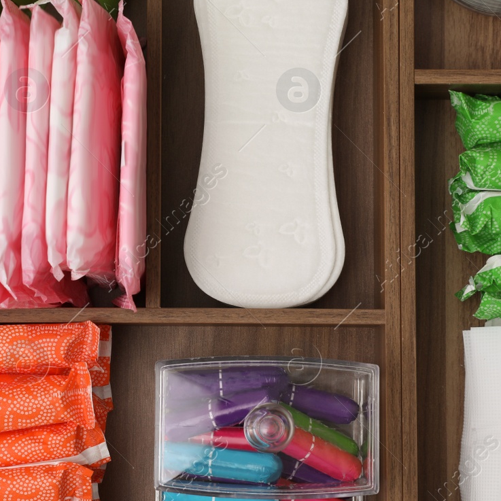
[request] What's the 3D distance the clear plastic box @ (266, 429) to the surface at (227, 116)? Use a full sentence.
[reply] The clear plastic box @ (266, 429) and the surface at (227, 116) are 13.3 cm apart.
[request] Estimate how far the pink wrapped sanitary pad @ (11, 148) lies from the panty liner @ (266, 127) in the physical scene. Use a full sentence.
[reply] The estimated distance from the pink wrapped sanitary pad @ (11, 148) to the panty liner @ (266, 127) is 11.1 cm.
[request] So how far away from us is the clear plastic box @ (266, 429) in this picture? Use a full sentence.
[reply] Seen from the camera, the clear plastic box @ (266, 429) lies at a depth of 35.3 cm.
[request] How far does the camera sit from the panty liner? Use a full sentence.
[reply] The distance from the camera to the panty liner is 38.6 cm.
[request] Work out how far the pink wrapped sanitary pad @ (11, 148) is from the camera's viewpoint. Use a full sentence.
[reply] Relative to the camera, the pink wrapped sanitary pad @ (11, 148) sits at a depth of 34.6 cm.
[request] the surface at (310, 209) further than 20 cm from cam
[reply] yes
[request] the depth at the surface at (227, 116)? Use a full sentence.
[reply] In this image, the depth of the surface at (227, 116) is roughly 38.9 cm.
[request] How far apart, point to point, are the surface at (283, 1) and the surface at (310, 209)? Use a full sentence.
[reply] distance from the surface at (283, 1) to the surface at (310, 209) is roughly 9.1 cm
